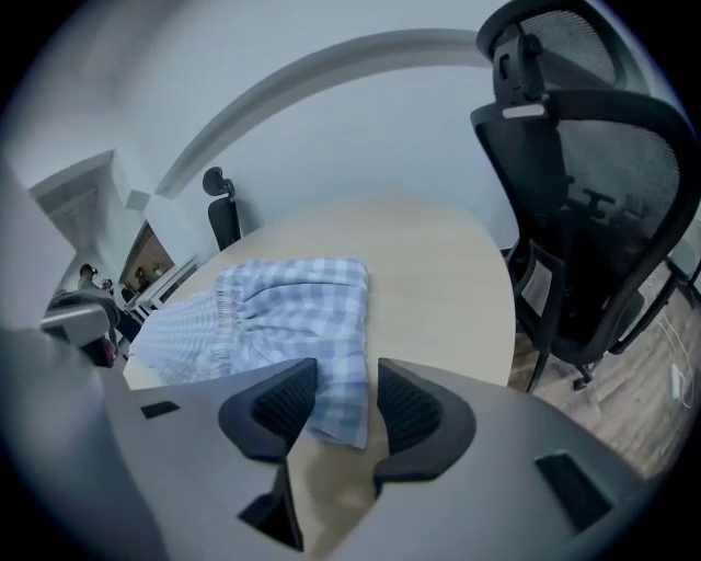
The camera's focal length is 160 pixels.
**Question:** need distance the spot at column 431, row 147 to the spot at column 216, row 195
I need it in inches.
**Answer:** 49.3 inches

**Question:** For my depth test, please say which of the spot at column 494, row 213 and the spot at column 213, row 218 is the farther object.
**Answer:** The spot at column 494, row 213

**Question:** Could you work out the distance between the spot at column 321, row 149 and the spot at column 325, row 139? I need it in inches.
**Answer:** 2.5 inches

